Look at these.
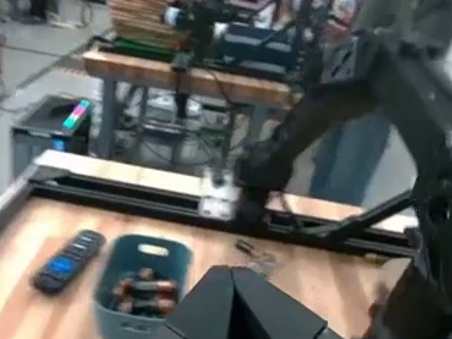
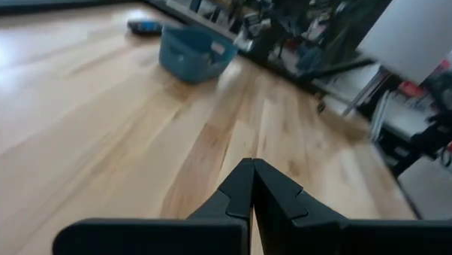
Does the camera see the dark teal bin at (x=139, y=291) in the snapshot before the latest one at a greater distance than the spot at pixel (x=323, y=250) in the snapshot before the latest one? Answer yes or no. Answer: No.
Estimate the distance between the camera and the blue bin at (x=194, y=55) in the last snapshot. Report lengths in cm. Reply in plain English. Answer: The blue bin at (x=194, y=55) in the last snapshot lies at roughly 41.7 centimeters from the camera.
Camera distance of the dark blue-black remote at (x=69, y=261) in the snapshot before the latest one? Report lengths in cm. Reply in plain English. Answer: Measured from the camera, the dark blue-black remote at (x=69, y=261) in the snapshot before the latest one is 59.8 centimeters away.
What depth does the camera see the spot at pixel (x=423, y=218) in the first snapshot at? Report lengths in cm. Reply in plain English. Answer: The distance between the lens and the spot at pixel (x=423, y=218) in the first snapshot is 28.9 centimeters.
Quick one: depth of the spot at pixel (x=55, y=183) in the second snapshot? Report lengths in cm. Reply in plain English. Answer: The distance between the lens and the spot at pixel (x=55, y=183) in the second snapshot is 20.3 centimeters.
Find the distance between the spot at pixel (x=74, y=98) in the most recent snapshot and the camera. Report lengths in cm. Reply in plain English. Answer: Along the camera's viewing axis, the spot at pixel (x=74, y=98) in the most recent snapshot is 28.8 centimeters out.
